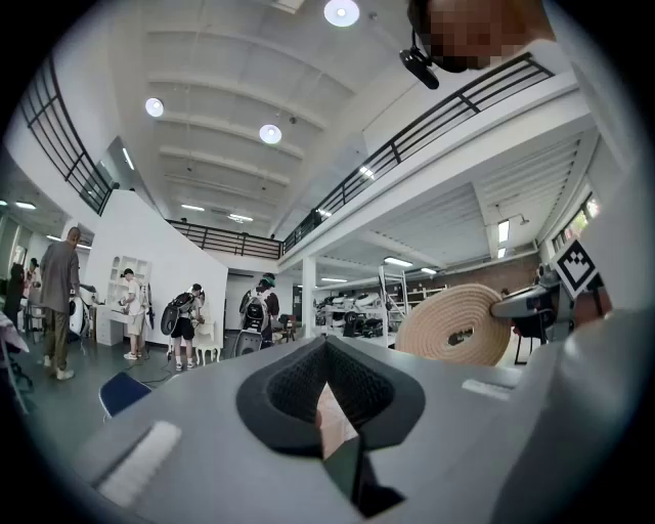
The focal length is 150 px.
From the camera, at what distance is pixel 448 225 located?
2655 millimetres

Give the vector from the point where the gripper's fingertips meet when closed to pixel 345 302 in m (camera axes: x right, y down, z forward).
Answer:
(0.293, 0.649, 2.421)

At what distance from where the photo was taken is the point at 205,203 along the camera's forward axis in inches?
246.88

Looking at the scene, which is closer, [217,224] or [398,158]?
[398,158]

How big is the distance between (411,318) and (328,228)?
109.07 inches

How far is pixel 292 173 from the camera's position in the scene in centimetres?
570.1

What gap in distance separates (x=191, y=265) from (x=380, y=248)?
4663 mm

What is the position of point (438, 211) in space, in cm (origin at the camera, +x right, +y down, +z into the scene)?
(188.3, -83.9, 222.6)

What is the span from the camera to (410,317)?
0.248 m

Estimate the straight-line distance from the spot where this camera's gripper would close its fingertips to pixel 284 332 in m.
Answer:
4.508

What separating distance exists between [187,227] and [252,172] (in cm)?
314.1

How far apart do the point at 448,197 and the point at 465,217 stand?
94.3cm

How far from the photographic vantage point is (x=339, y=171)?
4.828 m

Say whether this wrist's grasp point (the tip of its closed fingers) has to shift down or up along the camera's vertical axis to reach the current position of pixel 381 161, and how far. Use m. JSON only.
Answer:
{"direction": "up", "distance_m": 1.763}

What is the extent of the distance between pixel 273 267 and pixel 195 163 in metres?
5.190

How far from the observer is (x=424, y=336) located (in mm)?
229

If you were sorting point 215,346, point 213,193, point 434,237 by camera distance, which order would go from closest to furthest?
point 215,346 < point 434,237 < point 213,193

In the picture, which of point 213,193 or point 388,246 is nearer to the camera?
point 388,246

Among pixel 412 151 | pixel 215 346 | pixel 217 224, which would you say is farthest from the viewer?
pixel 217 224

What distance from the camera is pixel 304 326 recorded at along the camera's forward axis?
3.250m

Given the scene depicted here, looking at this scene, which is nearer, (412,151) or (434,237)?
(412,151)

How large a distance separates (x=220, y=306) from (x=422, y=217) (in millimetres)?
4688

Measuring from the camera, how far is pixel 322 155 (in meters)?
4.100

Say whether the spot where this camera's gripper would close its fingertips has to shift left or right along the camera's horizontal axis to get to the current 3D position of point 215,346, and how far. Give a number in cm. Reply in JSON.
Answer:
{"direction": "left", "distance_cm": 226.4}

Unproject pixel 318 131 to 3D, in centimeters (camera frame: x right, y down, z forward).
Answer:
(-27.7, -414.6, 409.3)

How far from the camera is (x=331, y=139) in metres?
3.778

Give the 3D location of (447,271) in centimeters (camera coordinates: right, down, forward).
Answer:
(511.9, 47.0, 560.3)
